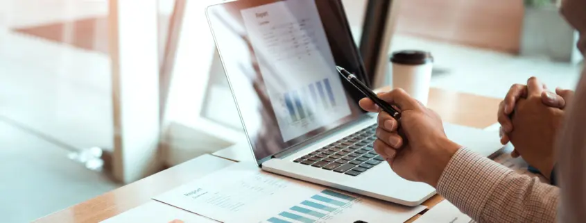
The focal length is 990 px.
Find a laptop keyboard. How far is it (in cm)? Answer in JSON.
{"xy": [347, 154], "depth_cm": 156.4}
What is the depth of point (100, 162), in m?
1.96
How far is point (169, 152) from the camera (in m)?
2.15
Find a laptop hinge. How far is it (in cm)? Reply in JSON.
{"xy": [320, 137], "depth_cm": 164.5}
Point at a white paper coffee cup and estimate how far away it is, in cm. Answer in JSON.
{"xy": [412, 73], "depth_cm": 182.4}
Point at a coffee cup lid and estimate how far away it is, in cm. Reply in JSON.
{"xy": [411, 57], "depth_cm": 182.2}
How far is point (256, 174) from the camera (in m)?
1.51
